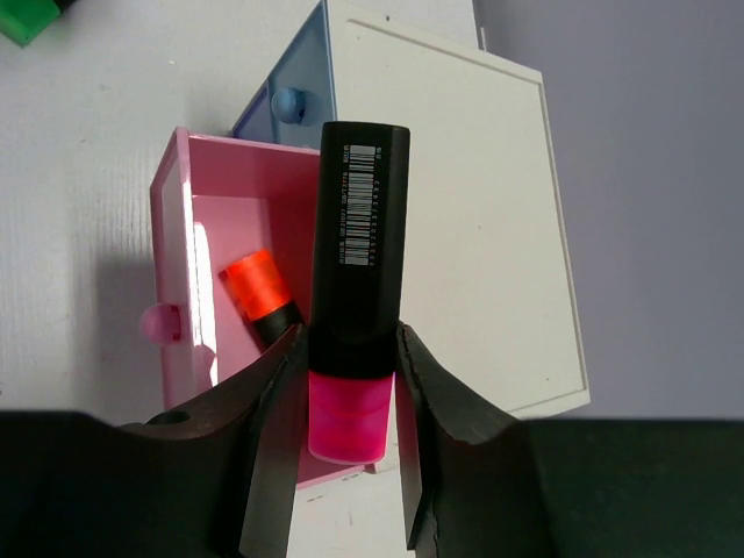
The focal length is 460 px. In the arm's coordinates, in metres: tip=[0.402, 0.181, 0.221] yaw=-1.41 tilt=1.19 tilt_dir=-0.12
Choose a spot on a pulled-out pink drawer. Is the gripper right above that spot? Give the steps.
Pulled-out pink drawer: at (228, 198)
Spot straight below the gripper: (353, 336)
Offset right in the picture ≈ -0.009 m
Offset up in the picture ≈ 0.086 m
Picture right, in the arm's axes = (cos(yaw), sin(yaw)) = (cos(-1.41), sin(-1.41)) = (0.160, -0.987)
Picture up, in the arm's axes = (-sin(yaw), cos(yaw)) = (0.987, 0.160)
Move = offset right · picture right + offset up · picture up = -0.009 · (0.160, -0.987) + 0.086 · (0.987, 0.160) = (0.083, 0.023) m
Goal = tip + move = (0.402, 0.181) + (0.083, 0.023) = (0.485, 0.204) m
Distance to move = √(0.083² + 0.023²) = 0.086 m
Lined up (within 0.02 m)? 0.086 ≥ 0.02, so no
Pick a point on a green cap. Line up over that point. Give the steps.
Green cap: at (24, 18)
Spot straight below the gripper: (353, 336)
Offset right in the picture ≈ -0.121 m
Offset up in the picture ≈ 0.199 m
Picture right, in the arm's axes = (cos(yaw), sin(yaw)) = (cos(-1.41), sin(-1.41)) = (0.160, -0.987)
Picture up, in the arm's axes = (-sin(yaw), cos(yaw)) = (0.987, 0.160)
Move = offset right · picture right + offset up · picture up = -0.121 · (0.160, -0.987) + 0.199 · (0.987, 0.160) = (0.177, 0.151) m
Goal = tip + move = (0.402, 0.181) + (0.177, 0.151) = (0.579, 0.332) m
Distance to move = √(0.177² + 0.151²) = 0.233 m
Lined up before the move (within 0.02 m)? 0.233 ≥ 0.02, so no
